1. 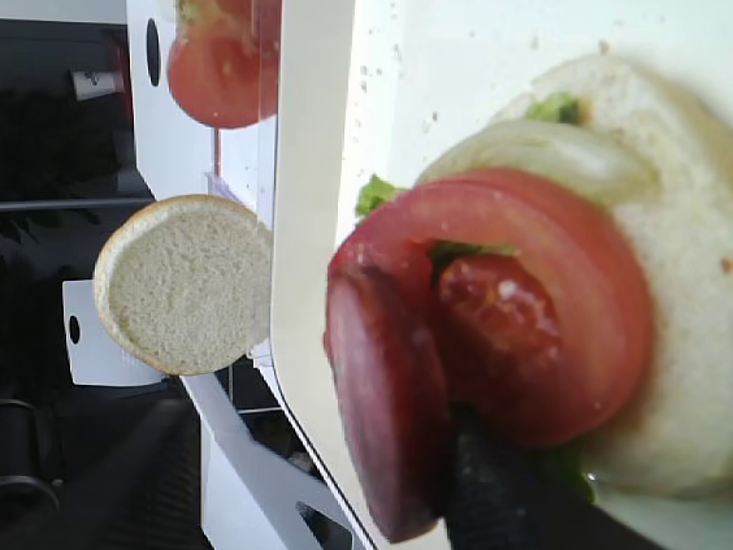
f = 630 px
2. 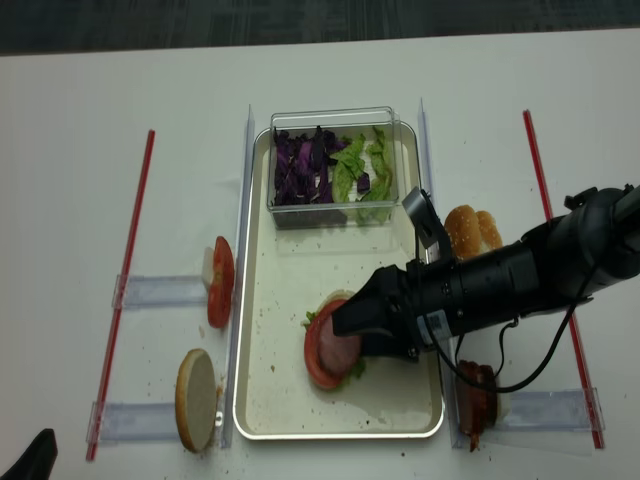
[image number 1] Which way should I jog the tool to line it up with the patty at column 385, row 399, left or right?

Right

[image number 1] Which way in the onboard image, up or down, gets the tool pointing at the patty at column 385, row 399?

Up

